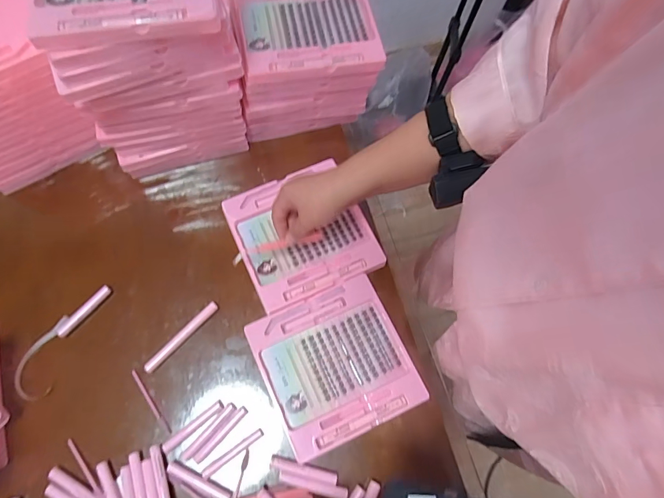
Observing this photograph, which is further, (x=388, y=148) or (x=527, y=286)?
(x=388, y=148)

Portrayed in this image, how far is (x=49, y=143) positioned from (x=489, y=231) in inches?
24.48

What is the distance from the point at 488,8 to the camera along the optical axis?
155.9cm

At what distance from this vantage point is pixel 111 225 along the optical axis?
664 millimetres

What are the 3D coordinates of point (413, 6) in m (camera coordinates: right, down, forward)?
(0.275, -0.831, 1.390)

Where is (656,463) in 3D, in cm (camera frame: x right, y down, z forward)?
(16.5, 11.0, 21.6)

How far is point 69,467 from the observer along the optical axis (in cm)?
48.4

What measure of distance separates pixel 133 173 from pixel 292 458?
1.578 ft

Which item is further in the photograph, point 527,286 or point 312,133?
point 312,133

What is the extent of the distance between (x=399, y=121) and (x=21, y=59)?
1.297 m

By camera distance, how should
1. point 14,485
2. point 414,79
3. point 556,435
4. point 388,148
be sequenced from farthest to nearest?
1. point 414,79
2. point 14,485
3. point 388,148
4. point 556,435

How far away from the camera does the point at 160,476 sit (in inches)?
19.06

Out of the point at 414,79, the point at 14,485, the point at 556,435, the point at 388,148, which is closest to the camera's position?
the point at 556,435

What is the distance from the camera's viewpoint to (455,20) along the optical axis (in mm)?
1303

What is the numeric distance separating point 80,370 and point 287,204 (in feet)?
1.188

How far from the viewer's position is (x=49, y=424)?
0.500m

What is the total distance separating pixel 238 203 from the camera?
1.997 ft

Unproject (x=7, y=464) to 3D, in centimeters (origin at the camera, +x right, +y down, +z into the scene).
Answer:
(-42.0, 27.8, 48.8)

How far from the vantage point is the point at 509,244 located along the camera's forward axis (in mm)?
327

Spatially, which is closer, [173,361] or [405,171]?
[405,171]

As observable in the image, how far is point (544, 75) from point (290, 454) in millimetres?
504

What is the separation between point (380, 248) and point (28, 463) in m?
0.550

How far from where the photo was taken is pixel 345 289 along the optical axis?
578 millimetres
